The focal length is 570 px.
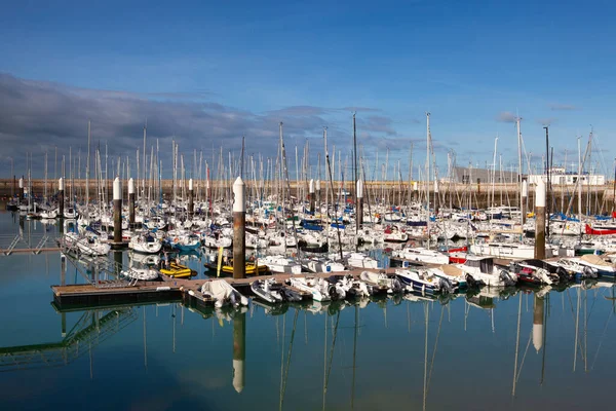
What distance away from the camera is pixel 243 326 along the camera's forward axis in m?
25.7

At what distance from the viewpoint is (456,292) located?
32688 mm

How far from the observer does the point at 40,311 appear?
2769 centimetres

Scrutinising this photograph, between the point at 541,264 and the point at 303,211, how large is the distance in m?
42.0

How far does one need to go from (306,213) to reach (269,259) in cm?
3849

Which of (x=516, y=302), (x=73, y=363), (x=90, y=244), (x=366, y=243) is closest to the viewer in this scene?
(x=73, y=363)

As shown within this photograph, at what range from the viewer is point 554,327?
26219 mm

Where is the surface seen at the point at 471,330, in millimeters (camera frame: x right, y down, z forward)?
(7362, 5608, 25422)

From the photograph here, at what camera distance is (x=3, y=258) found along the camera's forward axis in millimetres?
44312

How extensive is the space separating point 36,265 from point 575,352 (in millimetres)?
35720

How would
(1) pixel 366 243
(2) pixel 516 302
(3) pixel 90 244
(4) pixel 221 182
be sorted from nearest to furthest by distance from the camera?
1. (2) pixel 516 302
2. (3) pixel 90 244
3. (1) pixel 366 243
4. (4) pixel 221 182

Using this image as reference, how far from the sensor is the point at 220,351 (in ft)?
72.5

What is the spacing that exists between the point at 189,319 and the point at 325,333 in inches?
260

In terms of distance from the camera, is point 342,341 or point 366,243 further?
point 366,243

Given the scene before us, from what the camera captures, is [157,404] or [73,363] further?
[73,363]

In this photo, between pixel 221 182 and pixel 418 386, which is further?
pixel 221 182

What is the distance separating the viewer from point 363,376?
19.4 metres

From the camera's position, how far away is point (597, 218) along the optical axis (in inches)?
2717

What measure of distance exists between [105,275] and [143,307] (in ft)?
41.5

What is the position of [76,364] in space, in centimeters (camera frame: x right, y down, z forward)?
(-842, 577, 2056)

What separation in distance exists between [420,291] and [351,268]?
5.24 metres

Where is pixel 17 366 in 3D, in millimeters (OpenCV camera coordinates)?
(-10258, 5683, 20000)

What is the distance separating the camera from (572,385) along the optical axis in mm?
18562
